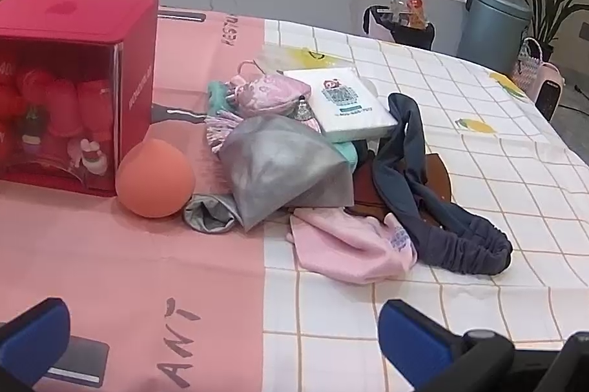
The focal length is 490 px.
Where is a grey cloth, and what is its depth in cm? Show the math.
Pixel: (278, 164)
Opposite edges: (228, 178), (339, 152)
Size in the image = √((339 − 228)² + (178 − 152)²) = 114 px
Actual size ≈ 7.3 cm
Depth = focal length × actual size ÷ size in the image = 490 × 7.3 ÷ 114 = 31.4 cm
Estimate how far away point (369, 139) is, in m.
0.377
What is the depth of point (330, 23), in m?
1.720
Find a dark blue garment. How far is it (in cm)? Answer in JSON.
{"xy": [467, 243], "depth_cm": 30.0}
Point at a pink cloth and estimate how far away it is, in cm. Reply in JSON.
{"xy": [349, 249], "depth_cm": 29.5}
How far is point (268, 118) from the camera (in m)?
0.330
